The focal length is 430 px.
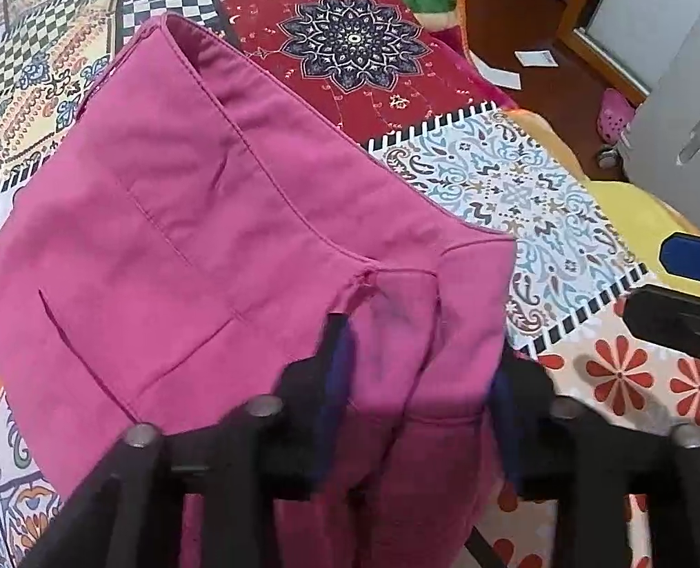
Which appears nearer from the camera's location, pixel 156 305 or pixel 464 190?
pixel 156 305

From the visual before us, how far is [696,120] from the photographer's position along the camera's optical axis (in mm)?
581

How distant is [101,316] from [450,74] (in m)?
0.281

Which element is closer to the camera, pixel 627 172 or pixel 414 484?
pixel 414 484

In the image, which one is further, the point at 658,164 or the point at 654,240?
the point at 658,164

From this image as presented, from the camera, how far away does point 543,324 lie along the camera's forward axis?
0.189 metres

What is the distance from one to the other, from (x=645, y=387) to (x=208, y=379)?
19.3cm

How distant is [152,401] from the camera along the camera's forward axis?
136mm

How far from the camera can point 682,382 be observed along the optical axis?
165 mm

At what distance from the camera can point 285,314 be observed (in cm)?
15.2

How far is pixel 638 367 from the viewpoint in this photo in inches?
6.72

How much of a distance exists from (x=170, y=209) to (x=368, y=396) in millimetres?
109

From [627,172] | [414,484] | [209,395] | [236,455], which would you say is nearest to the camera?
[236,455]

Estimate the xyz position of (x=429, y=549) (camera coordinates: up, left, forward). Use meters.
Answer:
(-0.076, -0.019, 0.102)

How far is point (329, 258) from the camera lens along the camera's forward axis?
6.14 inches

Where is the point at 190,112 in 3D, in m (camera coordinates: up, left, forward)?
(0.068, 0.069, 0.158)

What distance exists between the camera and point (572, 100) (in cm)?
99.0

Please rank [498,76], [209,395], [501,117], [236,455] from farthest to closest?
[498,76] → [501,117] → [209,395] → [236,455]

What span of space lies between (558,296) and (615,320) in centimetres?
3.4

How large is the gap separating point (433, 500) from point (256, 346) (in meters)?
0.080

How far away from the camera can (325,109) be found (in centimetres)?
26.3

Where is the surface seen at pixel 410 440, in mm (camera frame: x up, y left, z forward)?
(-40, -14, 102)
